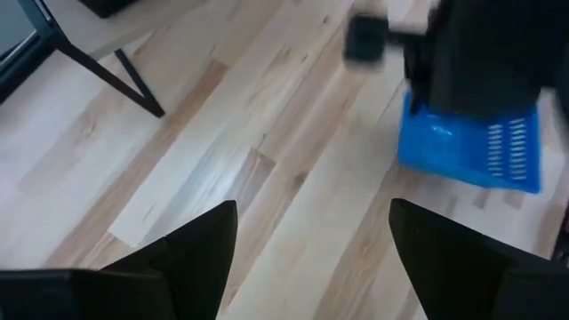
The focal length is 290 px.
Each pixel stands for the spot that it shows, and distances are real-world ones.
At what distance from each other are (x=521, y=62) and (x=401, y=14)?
1.246 ft

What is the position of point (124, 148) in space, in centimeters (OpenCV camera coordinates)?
(-22.0, -2.0, 38.5)

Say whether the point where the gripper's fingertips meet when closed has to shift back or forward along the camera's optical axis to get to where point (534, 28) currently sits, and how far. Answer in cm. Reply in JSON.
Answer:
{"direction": "forward", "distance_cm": 2.2}

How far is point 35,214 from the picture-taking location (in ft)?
1.17

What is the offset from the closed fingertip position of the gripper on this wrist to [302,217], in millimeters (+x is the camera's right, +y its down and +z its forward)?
(10, 52, 266)

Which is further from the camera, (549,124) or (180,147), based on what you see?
(549,124)

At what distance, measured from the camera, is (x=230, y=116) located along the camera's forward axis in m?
0.41

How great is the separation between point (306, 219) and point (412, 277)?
11.26 inches

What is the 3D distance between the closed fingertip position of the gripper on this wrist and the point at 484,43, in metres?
0.13

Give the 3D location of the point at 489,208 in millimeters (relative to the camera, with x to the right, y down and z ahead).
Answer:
(278, 63, 392)

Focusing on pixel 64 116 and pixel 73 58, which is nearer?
pixel 73 58

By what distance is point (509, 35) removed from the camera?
138mm

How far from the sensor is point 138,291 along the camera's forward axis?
1.91 inches

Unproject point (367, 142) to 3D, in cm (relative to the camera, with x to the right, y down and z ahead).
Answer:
(11.3, -2.9, 40.7)

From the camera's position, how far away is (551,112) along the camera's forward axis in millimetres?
437

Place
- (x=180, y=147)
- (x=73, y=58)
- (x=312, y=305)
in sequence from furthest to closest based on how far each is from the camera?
(x=180, y=147) > (x=312, y=305) > (x=73, y=58)

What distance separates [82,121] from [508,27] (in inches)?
18.22

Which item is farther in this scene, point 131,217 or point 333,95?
point 333,95

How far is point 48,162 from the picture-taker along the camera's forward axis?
1.227ft

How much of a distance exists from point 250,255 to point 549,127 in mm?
480

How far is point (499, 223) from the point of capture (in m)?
0.39

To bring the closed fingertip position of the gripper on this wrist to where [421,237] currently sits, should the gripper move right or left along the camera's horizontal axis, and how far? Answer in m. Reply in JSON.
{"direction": "right", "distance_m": 0.030}

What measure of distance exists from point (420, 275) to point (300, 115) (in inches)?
13.49

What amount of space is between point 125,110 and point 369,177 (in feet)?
1.15

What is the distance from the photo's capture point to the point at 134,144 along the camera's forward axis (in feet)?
1.27

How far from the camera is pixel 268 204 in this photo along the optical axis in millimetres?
377

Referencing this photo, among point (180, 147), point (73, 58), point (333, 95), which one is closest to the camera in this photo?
point (73, 58)
